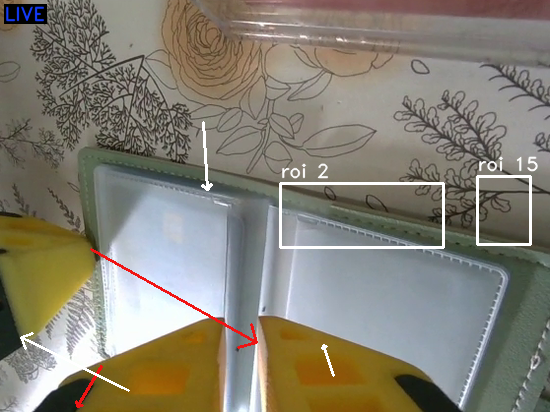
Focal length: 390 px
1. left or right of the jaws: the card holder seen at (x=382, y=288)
Right
